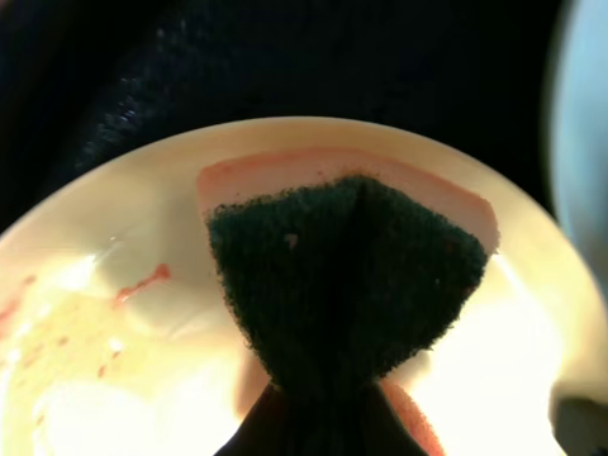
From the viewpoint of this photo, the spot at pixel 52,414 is 0.106 m away.
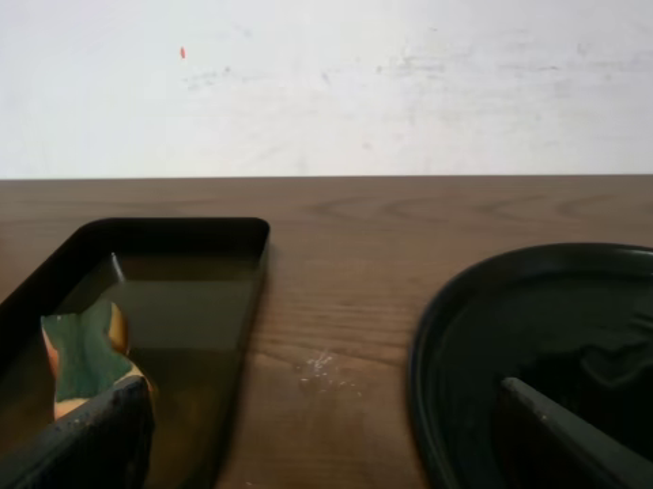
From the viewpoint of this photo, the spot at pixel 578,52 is 0.522 m away.
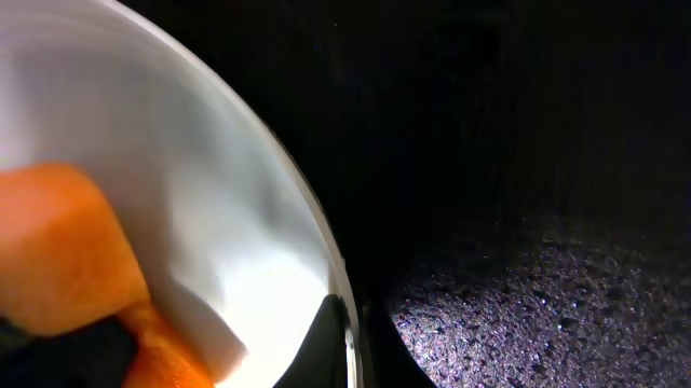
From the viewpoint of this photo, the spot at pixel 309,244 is 0.098 m away.
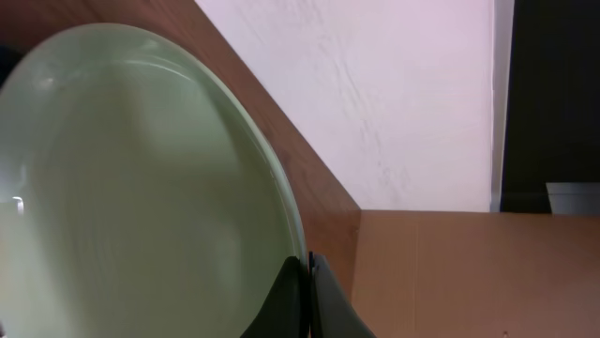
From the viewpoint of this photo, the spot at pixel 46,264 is 0.144 m away.
